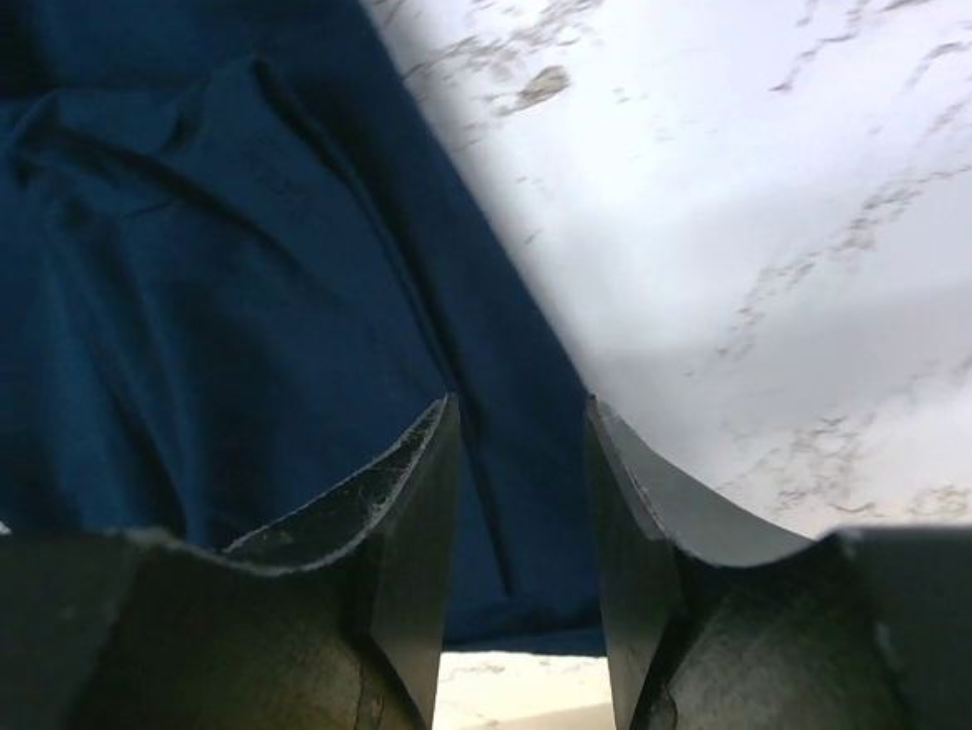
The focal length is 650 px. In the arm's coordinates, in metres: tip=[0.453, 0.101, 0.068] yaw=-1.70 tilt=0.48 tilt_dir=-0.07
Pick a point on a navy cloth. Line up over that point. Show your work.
Navy cloth: pixel (253, 268)
Spot straight below the gripper: (525, 340)
Offset right in the image ≈ -0.077 m
Offset up in the image ≈ 0.024 m
Image right, in the arm's axes = (cos(yaw), sin(yaw)) = (cos(-1.70), sin(-1.70)) = (-0.129, -0.992)
Image up, in the arm's axes = (-sin(yaw), cos(yaw)) = (0.992, -0.129)
Move = offset right * image right + offset up * image up = -0.077 * (-0.129, -0.992) + 0.024 * (0.992, -0.129) = (0.034, 0.073) m
Target = tip + move = (0.453, 0.101) + (0.034, 0.073) = (0.487, 0.174) m
Length of the move = sqrt(0.034^2 + 0.073^2) = 0.081 m
Lined up before the move (within 0.02 m)? 0.081 >= 0.02, so no
